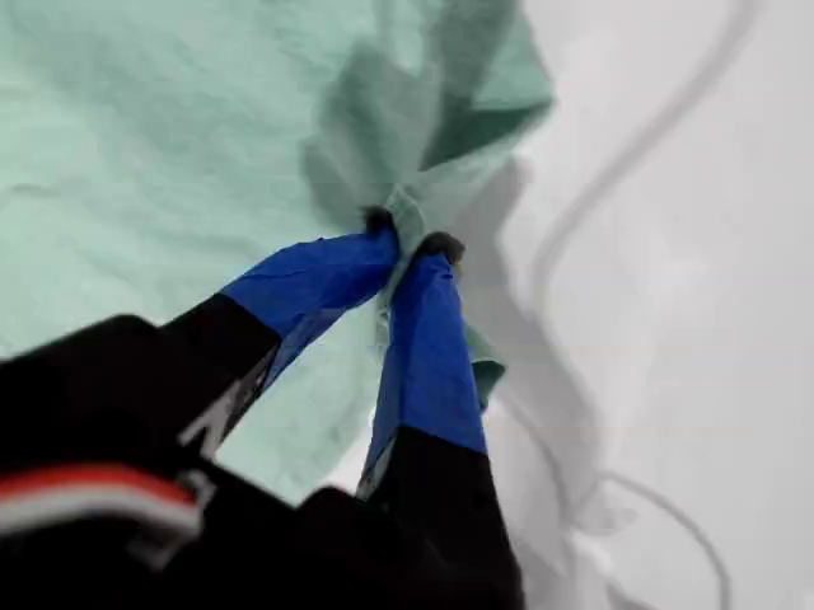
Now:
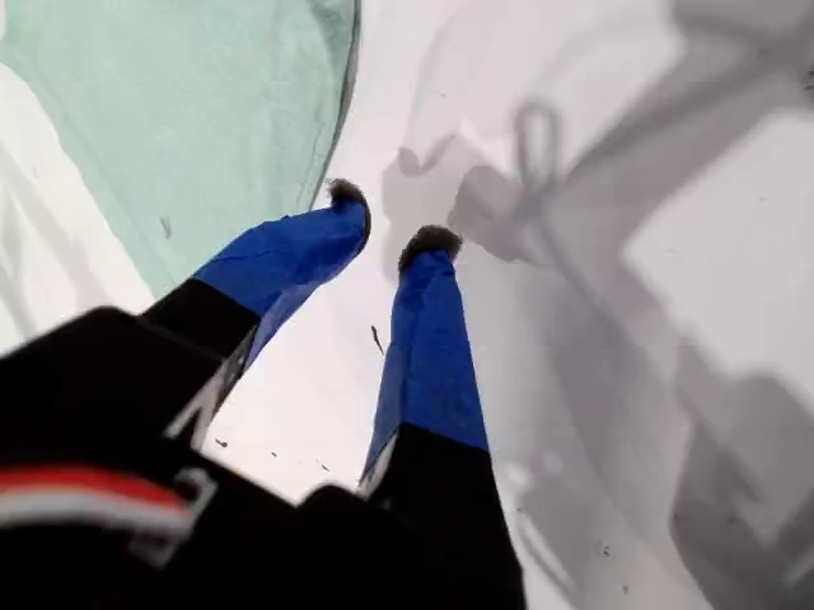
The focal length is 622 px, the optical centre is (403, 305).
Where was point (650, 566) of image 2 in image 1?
out of view
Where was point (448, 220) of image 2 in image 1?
hidden
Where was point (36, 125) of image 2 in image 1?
out of view
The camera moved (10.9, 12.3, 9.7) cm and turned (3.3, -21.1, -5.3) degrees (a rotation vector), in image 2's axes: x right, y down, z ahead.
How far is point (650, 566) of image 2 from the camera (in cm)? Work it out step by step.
Match in image 1: out of view, so can't triangulate
Estimated depth ≈ 17.2 cm
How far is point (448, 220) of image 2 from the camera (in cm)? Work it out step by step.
Match in image 1: hidden, so can't triangulate
Estimated depth ≈ 19.0 cm
